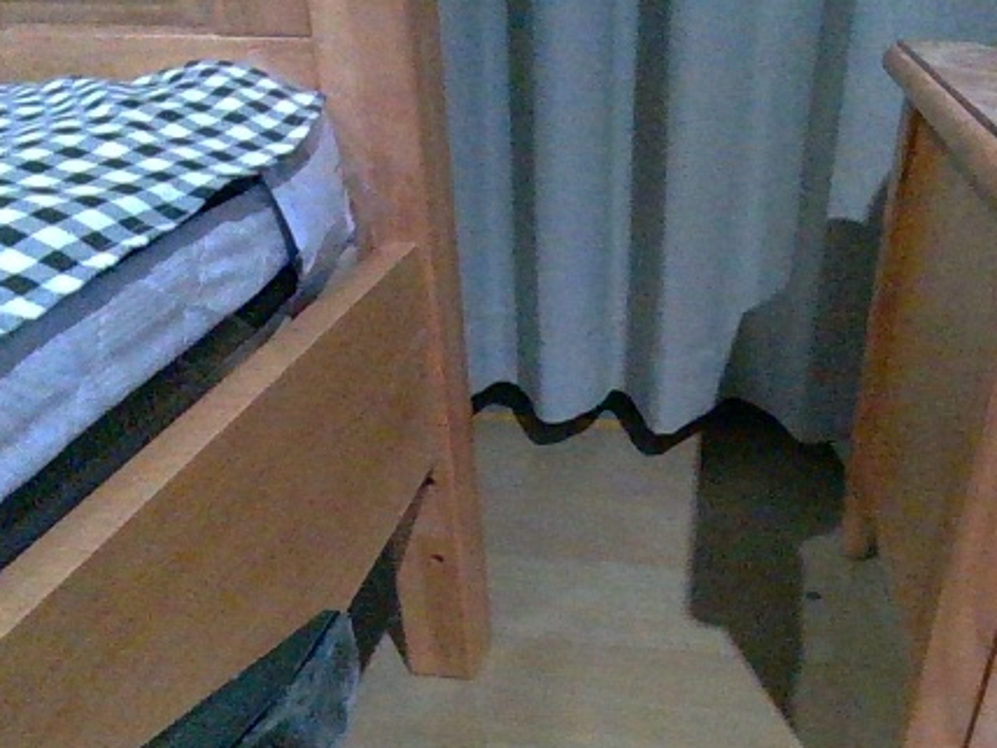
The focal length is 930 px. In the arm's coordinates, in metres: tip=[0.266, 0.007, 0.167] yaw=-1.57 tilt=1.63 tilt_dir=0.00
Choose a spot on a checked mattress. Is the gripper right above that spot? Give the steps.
Checked mattress: pixel (59, 164)
Going straight down, the gripper lands: below the picture
Gap right in the picture ≈ -0.238 m
Gap up in the picture ≈ 0.300 m
Picture right, in the arm's axes = (cos(yaw), sin(yaw)) = (cos(-1.57), sin(-1.57)) = (0.001, -1.000)
Picture up, in the arm's axes = (-sin(yaw), cos(yaw)) = (1.000, 0.001)
Move = gap right × picture right + gap up × picture up = -0.238 × (0.001, -1.000) + 0.300 × (1.000, 0.001) = (0.300, 0.238) m
Goal = tip + move = (0.266, 0.007) + (0.300, 0.238) = (0.566, 0.245) m
Length of the move = √(0.300² + 0.238²) = 0.383 m
Lined up (within 0.02 m)? 0.383 ≥ 0.02, so no
